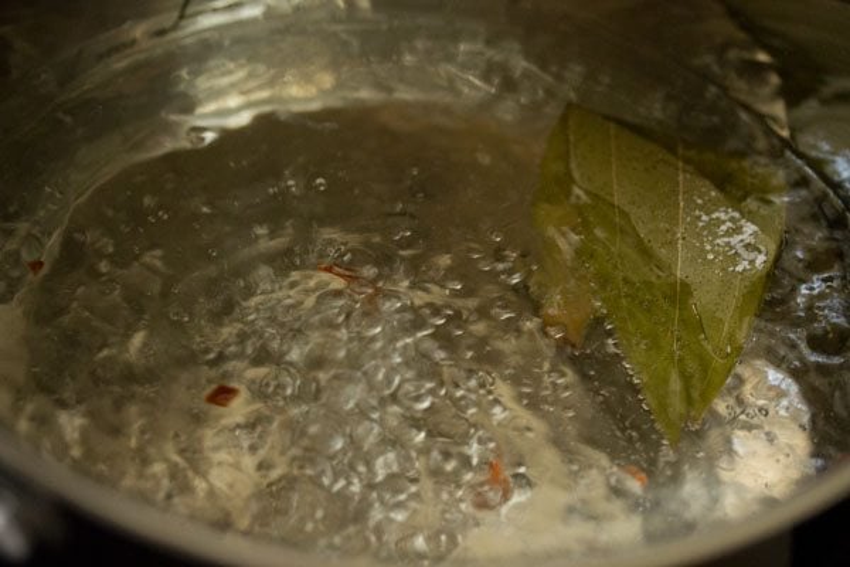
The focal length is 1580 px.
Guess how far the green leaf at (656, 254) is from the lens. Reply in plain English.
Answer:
Roughly 27.6 cm.
